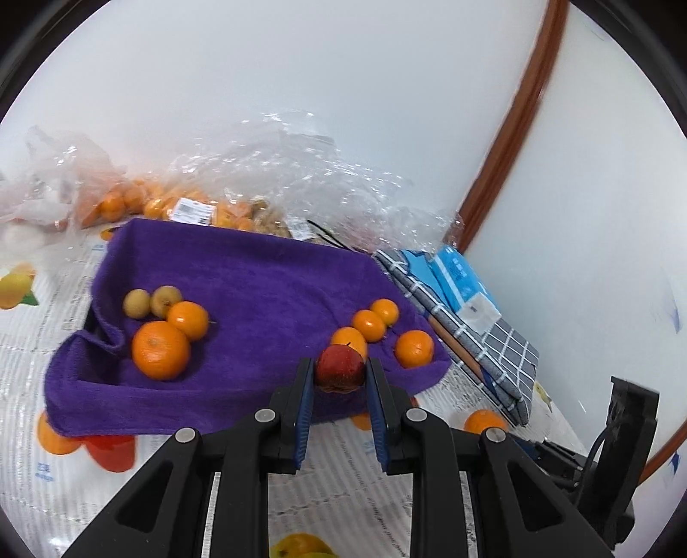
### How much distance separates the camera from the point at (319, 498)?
approx. 13.5 cm

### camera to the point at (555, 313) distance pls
approx. 47.7 cm

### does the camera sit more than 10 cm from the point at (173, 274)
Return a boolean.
true

